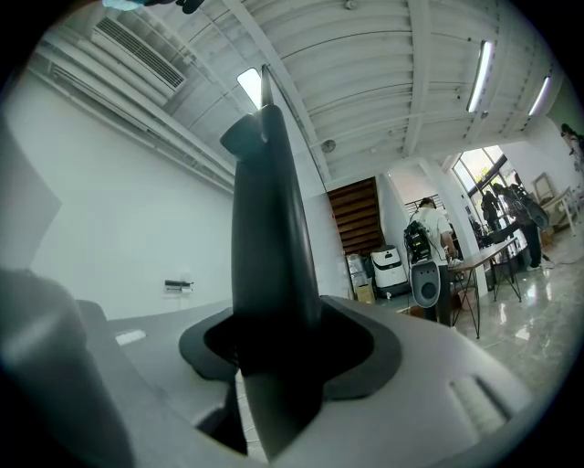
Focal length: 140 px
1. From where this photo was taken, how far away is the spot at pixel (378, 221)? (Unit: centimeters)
Roughly 315.0 centimeters
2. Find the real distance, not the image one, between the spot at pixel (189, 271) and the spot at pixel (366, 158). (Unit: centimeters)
Roughly 314.2 centimeters
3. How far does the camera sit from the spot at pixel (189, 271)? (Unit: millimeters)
Roughly 1250 millimeters
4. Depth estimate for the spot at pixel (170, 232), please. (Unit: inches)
Roughly 46.4 inches
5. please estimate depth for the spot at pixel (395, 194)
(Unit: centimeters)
Roughly 205.2 centimeters
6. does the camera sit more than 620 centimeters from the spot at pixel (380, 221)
No
